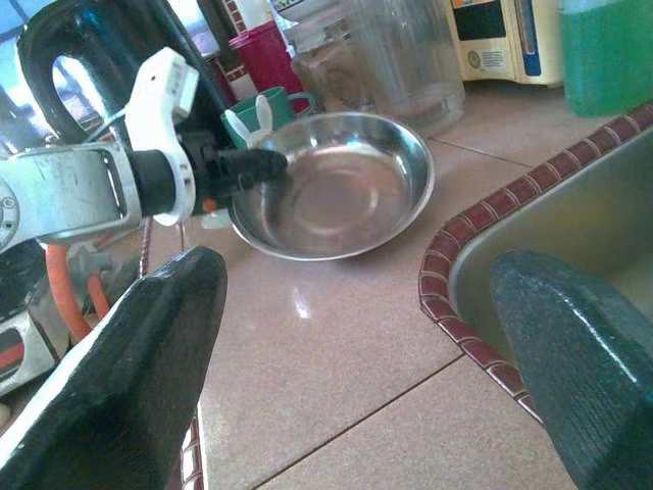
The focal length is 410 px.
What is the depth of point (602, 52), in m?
0.300
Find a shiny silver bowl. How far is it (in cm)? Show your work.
Location: (359, 181)
Opposite edges: (246, 192), (434, 179)
Apparent size = √((434 - 246)² + (192 - 179)²) = 188 px
True size ≈ 15.0 cm
Distance from the camera = focal length · true size / apparent size = 410 · 15.0 / 188 = 32.7 cm
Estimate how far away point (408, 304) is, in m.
0.243
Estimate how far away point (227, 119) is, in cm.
46.5
